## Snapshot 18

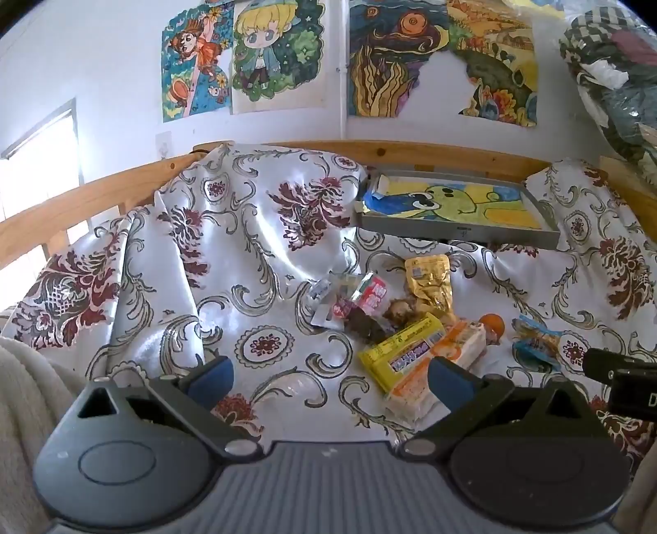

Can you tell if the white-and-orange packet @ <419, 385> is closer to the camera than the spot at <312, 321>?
Yes
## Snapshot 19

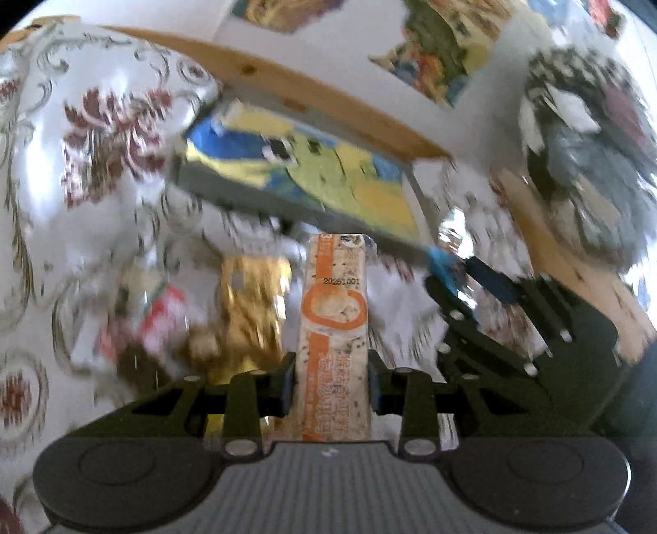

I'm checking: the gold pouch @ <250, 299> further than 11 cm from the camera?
Yes
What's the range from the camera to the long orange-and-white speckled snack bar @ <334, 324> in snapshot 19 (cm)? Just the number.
14.1
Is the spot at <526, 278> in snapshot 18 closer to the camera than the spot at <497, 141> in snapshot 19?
Yes
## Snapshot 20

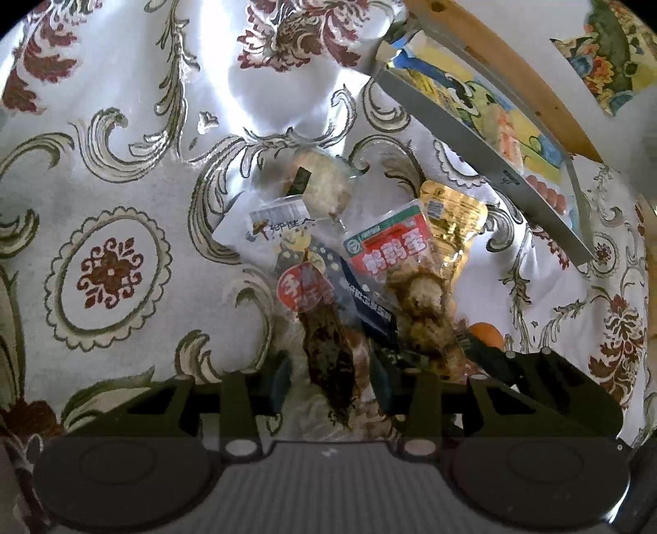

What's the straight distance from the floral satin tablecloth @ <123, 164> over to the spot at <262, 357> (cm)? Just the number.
14.0
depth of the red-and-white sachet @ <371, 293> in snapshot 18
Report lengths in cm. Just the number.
37.6
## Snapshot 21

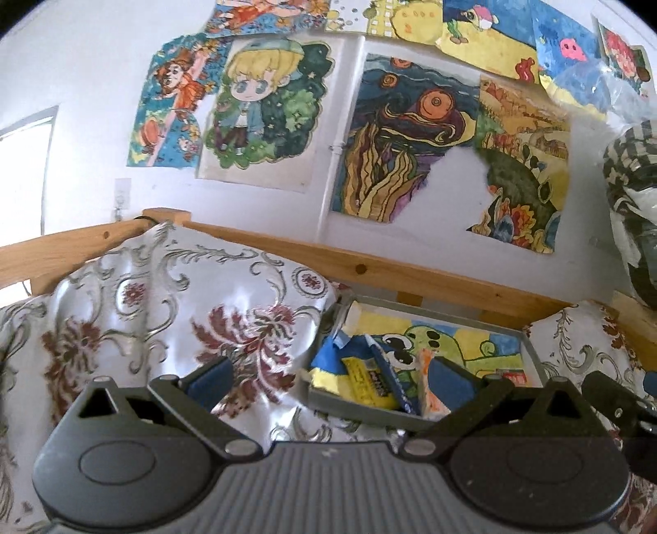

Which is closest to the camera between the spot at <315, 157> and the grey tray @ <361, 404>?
grey tray @ <361, 404>
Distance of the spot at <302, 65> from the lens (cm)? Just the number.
52.5
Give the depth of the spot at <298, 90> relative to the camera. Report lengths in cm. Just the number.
54.2
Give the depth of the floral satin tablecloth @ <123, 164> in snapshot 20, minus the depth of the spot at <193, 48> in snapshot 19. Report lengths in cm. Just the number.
-20.5
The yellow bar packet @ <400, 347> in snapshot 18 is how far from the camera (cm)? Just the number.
30.6
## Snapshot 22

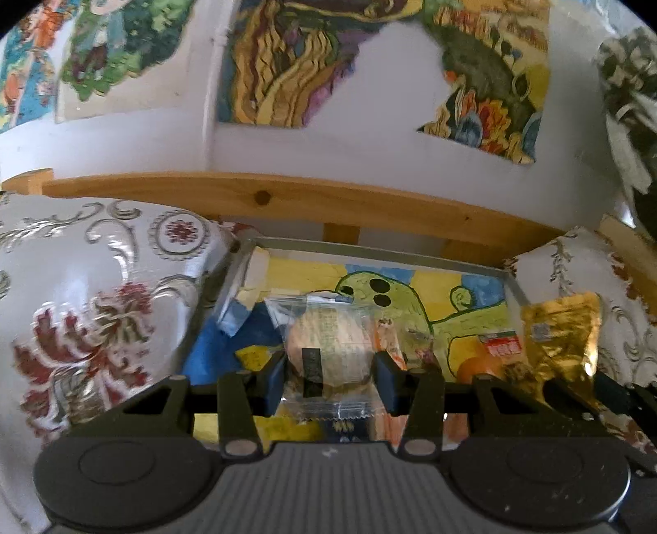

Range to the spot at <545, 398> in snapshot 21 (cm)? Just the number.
6.9
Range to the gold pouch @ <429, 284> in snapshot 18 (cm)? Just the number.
38.5
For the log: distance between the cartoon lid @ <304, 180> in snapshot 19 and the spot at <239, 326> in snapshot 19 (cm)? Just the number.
23.3
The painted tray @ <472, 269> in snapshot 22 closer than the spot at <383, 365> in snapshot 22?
No
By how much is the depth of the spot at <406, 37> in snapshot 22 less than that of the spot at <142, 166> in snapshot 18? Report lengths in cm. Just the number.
15.4
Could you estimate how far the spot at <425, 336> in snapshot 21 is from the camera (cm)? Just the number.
50.1
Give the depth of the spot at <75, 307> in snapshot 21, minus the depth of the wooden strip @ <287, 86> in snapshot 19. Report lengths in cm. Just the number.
-17.9
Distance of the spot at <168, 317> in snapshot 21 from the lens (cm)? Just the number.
31.9
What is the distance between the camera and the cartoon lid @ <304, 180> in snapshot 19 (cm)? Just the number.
39.6
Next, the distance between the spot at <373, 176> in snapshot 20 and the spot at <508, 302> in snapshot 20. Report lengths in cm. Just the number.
19.6
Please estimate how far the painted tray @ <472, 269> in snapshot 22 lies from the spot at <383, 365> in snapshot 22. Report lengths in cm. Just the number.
30.1
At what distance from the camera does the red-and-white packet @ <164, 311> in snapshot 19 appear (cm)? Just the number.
20.7
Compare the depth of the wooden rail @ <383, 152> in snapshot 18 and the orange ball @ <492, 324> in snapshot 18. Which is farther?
wooden rail
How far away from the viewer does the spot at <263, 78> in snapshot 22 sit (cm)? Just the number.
33.5
